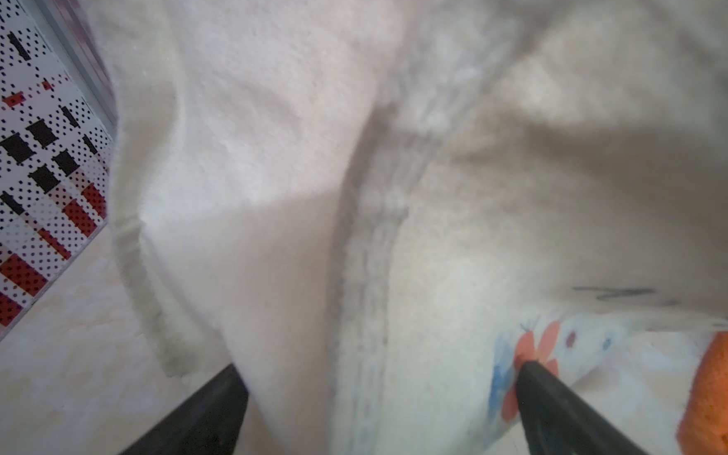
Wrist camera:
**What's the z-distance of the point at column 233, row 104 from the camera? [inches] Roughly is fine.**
4 in

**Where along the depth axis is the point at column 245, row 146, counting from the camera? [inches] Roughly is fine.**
4 in

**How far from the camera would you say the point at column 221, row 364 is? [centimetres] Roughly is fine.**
19 cm

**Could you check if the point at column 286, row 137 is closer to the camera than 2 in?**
no

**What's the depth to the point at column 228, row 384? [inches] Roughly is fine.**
3 in

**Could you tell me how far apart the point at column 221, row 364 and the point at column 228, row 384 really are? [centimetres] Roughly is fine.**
12 cm

